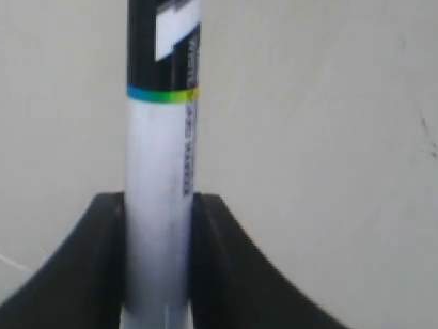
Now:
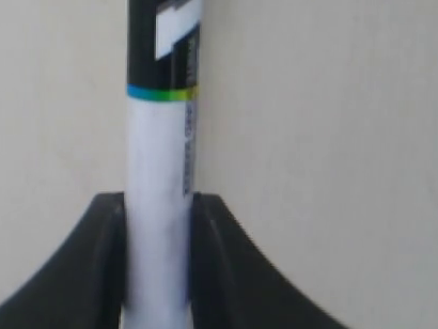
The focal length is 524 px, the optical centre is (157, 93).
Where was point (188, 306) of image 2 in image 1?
moved
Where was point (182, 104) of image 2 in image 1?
moved
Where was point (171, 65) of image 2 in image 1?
moved
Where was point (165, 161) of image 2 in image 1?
moved
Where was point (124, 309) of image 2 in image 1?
moved
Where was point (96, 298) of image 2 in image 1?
on the gripper
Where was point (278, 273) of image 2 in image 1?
on the gripper
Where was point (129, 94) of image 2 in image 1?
moved
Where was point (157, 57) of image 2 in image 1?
moved
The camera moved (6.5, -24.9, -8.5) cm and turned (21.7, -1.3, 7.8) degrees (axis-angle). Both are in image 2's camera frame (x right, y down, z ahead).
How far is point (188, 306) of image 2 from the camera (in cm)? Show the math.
In image 1: it moved, so can't triangulate
Estimated depth ≈ 10.9 cm
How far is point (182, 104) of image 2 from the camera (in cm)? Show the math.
In image 1: it moved, so can't triangulate
Estimated depth ≈ 9.7 cm
